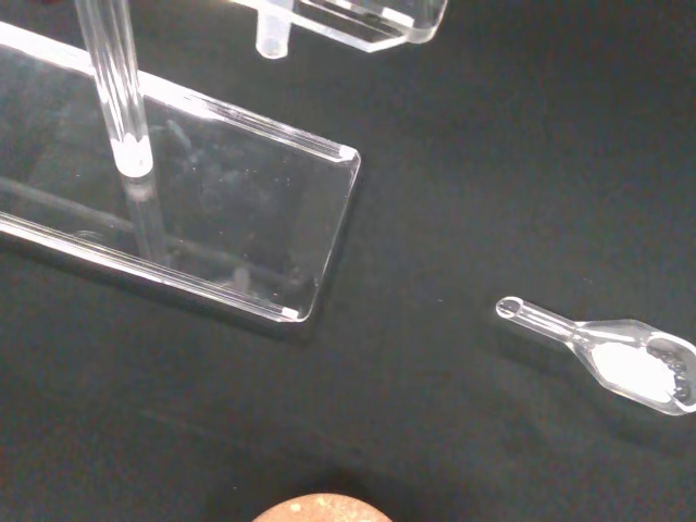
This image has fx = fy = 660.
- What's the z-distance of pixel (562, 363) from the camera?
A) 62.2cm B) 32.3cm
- B
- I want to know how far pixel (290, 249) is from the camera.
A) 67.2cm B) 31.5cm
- B
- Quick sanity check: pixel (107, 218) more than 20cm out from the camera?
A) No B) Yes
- B
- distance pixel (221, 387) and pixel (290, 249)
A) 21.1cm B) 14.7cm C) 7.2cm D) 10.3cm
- C
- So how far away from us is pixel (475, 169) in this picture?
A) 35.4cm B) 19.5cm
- A
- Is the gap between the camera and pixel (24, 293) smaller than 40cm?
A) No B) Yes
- B
